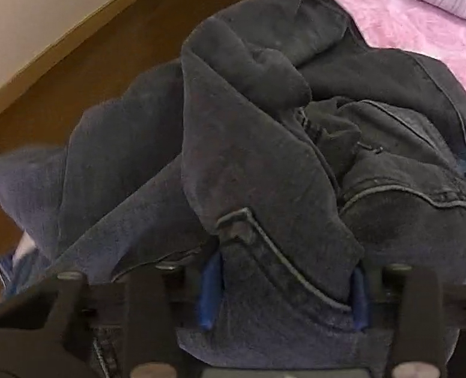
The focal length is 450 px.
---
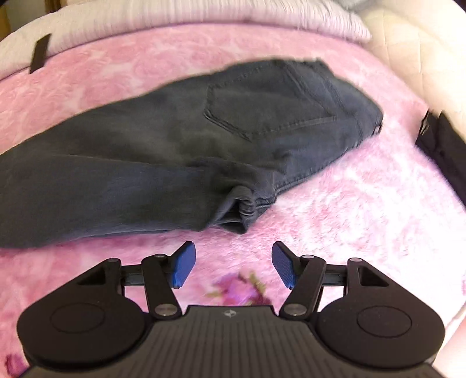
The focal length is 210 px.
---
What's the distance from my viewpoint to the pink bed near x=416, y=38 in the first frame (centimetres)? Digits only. 72.2
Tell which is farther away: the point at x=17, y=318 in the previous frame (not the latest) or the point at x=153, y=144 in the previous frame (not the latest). point at x=153, y=144 in the previous frame (not the latest)
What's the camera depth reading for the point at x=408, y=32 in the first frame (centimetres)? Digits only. 73.4
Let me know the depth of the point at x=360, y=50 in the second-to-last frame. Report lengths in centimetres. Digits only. 33.7
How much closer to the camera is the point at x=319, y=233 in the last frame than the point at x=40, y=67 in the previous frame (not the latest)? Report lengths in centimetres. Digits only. 119.1
